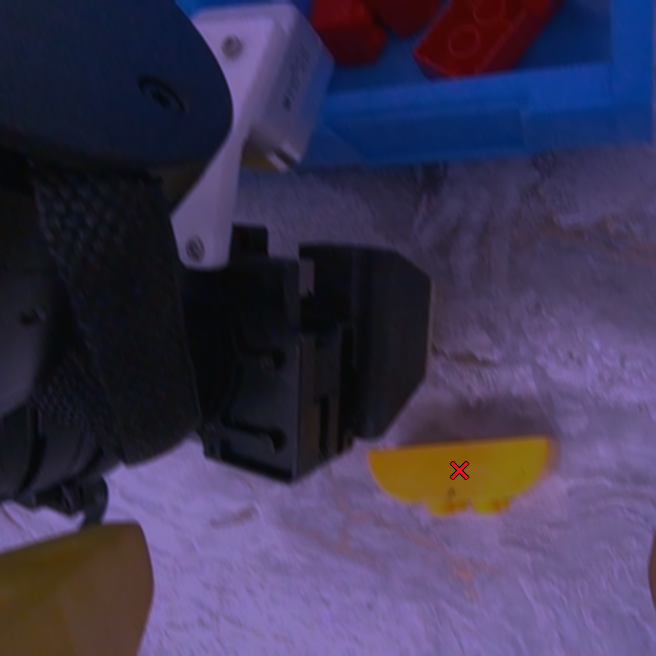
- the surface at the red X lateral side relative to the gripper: right
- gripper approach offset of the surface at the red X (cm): 10.4
